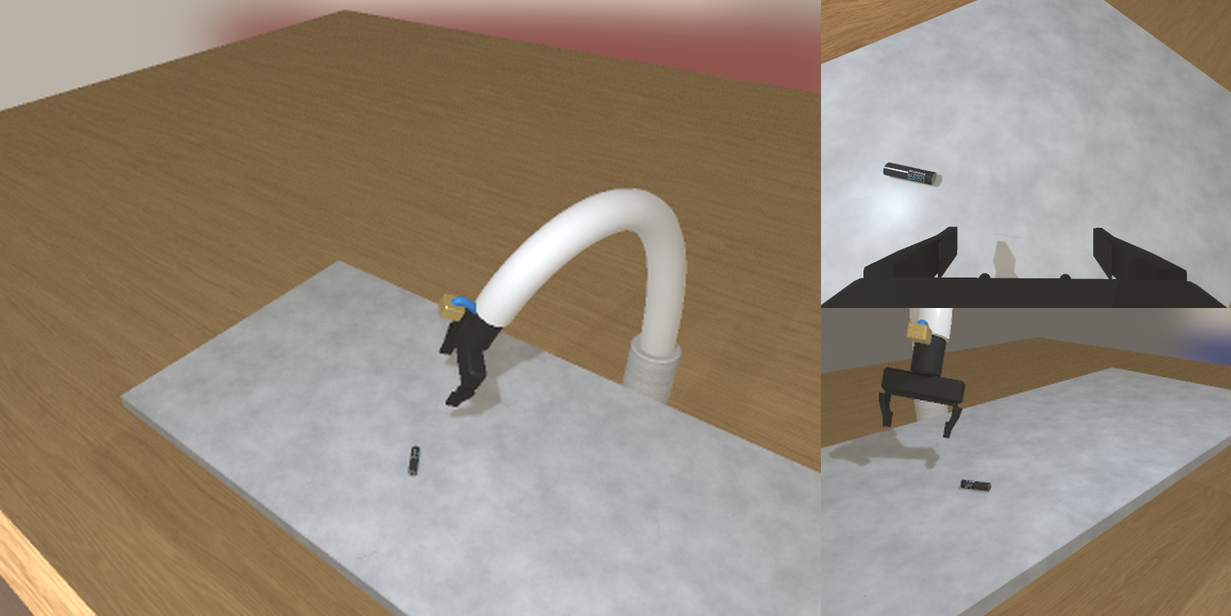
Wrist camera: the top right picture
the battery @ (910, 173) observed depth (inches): 8.0
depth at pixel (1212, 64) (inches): 67.1
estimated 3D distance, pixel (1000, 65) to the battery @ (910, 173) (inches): 8.1
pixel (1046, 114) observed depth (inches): 11.1
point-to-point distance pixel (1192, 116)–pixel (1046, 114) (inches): 10.5
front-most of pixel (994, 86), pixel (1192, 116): pixel (994, 86)
